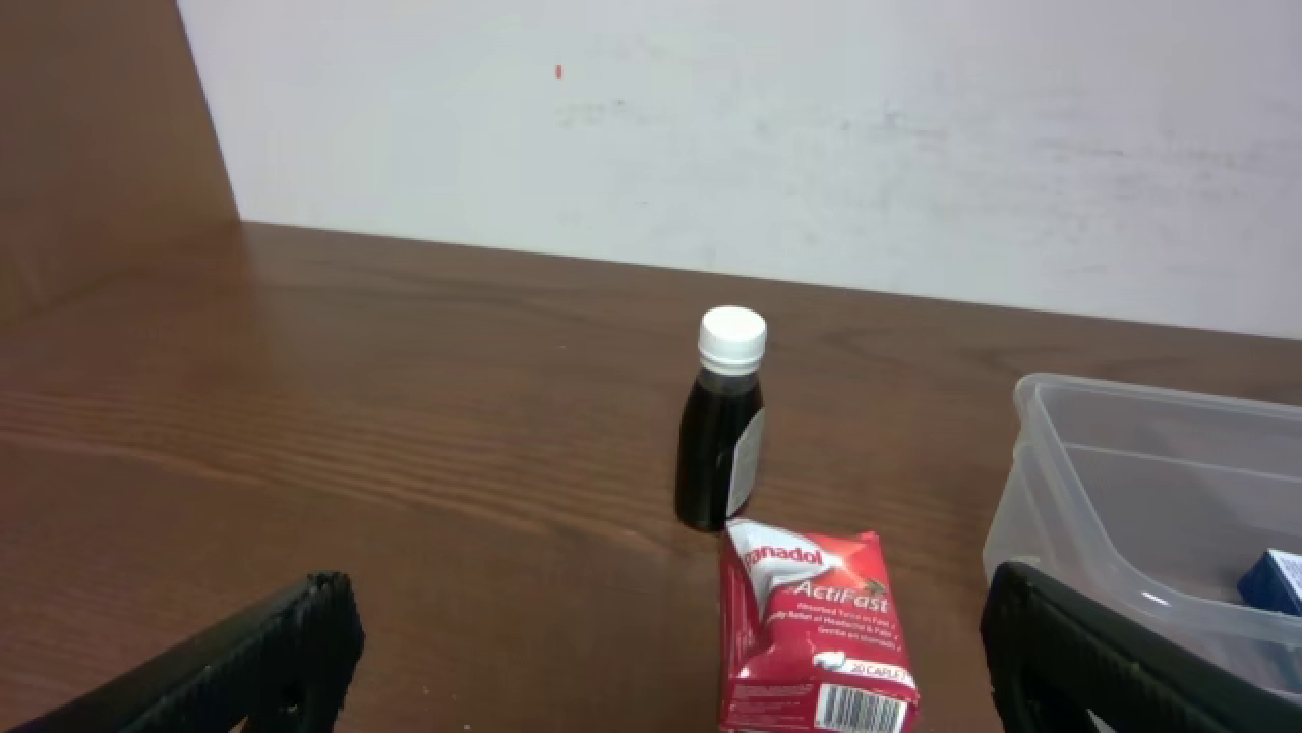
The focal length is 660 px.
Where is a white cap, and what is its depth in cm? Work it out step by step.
Pixel: (735, 328)
Endpoints: (732, 306), (732, 373)
Size in pixels = 373 - 306 = 67 px
Physical size ≈ 3.1 cm
Distance = focal length · physical size / size in pixels = 660 · 3.1 / 67 = 30.5 cm
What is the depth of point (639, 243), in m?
0.625
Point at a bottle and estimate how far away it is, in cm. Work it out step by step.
Pixel: (721, 430)
Endpoints: (684, 413), (761, 425)
Size in pixels = √((761 - 684)² + (425 - 413)²) = 78 px
Physical size ≈ 3.7 cm
Distance = focal length · physical size / size in pixels = 660 · 3.7 / 78 = 31.3 cm
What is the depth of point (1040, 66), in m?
0.490
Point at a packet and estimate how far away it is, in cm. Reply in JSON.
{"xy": [816, 660], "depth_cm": 23.7}
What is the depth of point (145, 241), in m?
0.599
